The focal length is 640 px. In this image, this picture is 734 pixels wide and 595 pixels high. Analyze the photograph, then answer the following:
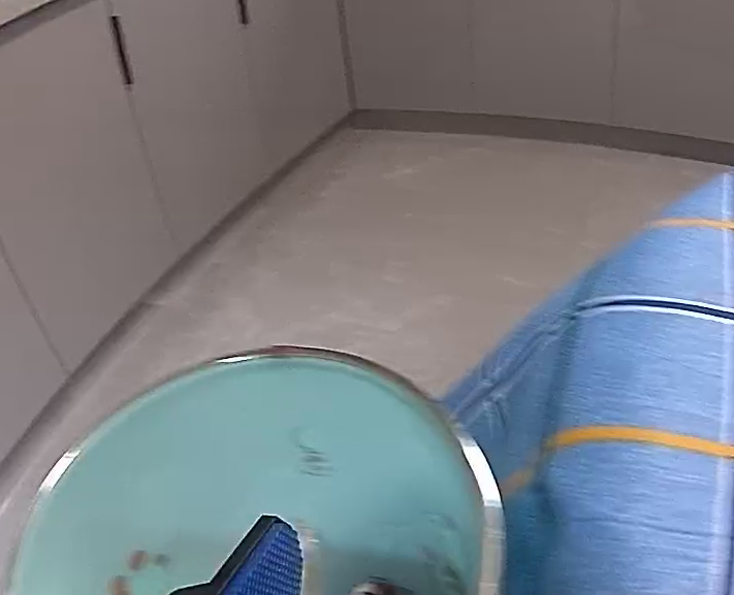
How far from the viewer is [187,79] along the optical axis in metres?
1.34

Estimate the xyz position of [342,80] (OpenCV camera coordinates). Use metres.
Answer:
(-0.103, -0.669, 1.916)

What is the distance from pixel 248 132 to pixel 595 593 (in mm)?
1550

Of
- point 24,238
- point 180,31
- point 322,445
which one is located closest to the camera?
point 322,445

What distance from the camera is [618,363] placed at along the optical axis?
242 mm

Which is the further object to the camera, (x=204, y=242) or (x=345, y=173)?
(x=345, y=173)

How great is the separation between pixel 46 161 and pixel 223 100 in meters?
0.52

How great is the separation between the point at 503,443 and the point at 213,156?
4.380 ft

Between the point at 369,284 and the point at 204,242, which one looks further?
the point at 204,242

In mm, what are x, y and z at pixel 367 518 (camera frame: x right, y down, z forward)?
(-4, 127, 358)

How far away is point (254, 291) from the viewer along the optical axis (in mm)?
1434

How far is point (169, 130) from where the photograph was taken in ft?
4.39

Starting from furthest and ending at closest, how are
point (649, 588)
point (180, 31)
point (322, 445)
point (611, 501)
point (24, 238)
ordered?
point (180, 31)
point (24, 238)
point (322, 445)
point (611, 501)
point (649, 588)

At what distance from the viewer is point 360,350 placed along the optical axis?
1222 mm

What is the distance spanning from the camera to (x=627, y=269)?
0.30m

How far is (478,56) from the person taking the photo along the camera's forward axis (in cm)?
171.3

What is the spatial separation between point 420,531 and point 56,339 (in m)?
1.04

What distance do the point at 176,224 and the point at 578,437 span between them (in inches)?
52.25

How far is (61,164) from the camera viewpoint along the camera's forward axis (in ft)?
3.58

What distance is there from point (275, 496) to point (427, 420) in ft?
0.47

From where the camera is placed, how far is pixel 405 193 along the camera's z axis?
167.3cm

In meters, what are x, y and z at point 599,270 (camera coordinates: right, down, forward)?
(0.119, -0.015, 0.313)

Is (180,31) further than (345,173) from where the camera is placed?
No
